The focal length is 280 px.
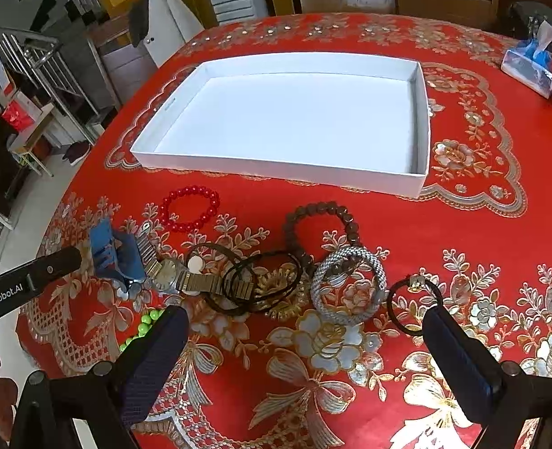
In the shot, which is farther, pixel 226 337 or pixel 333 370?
pixel 226 337

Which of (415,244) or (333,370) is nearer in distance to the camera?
(333,370)

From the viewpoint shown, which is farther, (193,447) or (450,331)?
(193,447)

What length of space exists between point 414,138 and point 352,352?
0.726 feet

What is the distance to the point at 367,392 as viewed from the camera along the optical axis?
162 mm

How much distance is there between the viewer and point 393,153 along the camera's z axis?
255 millimetres

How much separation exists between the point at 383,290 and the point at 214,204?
0.176m

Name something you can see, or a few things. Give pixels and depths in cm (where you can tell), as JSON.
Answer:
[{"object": "green bead bracelet", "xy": [143, 327]}, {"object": "white tray", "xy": [281, 162], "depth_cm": 24.1}, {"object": "blue slotted block", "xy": [113, 254], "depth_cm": 21.6}]

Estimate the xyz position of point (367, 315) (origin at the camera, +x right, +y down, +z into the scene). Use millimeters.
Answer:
(65, 66, 184)

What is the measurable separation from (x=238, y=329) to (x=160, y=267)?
91mm

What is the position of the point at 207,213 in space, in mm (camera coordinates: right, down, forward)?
(-68, -11, 270)

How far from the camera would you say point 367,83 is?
32.2 centimetres

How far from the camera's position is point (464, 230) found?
0.660 feet

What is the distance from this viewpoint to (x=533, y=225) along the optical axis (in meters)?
0.182

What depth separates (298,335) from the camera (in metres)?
0.195

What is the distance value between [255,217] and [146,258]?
11.9 centimetres

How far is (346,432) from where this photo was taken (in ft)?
0.493

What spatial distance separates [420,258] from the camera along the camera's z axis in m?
0.200
